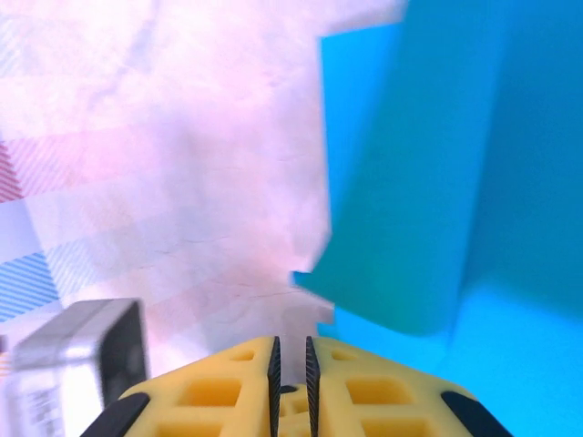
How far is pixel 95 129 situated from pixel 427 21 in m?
0.24

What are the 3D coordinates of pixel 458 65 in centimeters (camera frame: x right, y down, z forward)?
(4.1, -3.7, 8.4)

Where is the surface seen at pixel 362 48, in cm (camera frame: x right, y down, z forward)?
(2.1, -4.8, 10.0)

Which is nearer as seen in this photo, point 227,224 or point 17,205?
point 227,224

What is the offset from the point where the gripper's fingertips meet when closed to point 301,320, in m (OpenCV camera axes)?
(0.005, 0.010, 0.067)

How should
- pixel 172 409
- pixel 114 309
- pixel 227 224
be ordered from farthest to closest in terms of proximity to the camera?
1. pixel 227 224
2. pixel 114 309
3. pixel 172 409

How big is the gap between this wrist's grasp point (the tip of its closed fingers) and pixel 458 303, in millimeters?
51

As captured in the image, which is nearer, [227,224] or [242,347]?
[242,347]

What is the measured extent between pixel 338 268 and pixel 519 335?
57 mm

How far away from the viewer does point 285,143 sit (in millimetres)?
134

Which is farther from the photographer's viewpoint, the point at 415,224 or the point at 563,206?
the point at 415,224

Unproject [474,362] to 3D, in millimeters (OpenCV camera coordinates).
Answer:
(56, 43, 106)

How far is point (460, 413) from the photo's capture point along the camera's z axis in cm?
5.6

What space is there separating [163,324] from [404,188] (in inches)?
9.17

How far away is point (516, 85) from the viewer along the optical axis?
7.8cm

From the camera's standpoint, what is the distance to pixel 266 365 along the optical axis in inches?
2.86

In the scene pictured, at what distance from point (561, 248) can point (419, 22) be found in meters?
0.06

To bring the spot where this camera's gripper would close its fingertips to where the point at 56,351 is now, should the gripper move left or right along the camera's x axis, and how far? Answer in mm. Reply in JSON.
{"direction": "left", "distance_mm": 68}

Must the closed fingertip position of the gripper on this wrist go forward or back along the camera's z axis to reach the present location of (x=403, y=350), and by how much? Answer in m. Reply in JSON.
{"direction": "forward", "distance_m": 0.029}

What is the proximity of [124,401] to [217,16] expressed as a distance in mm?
134

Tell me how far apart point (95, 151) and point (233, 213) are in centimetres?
15.8

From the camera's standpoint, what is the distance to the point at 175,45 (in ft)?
0.53

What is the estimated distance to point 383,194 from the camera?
109mm

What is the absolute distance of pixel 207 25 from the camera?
0.14m

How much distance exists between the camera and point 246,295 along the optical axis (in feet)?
0.60

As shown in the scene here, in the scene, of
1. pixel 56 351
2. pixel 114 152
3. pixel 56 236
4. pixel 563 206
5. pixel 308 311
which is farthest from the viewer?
pixel 56 236

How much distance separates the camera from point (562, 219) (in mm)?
80
